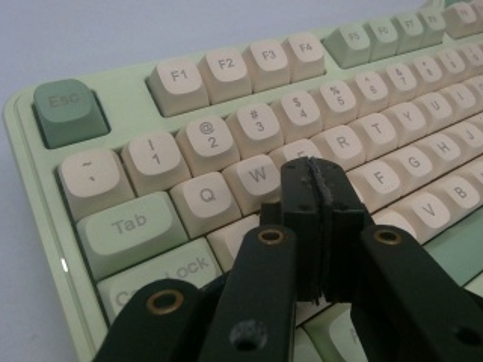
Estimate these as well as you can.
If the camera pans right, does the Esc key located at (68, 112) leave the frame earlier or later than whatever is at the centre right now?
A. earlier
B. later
A
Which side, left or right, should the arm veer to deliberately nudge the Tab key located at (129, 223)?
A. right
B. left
B
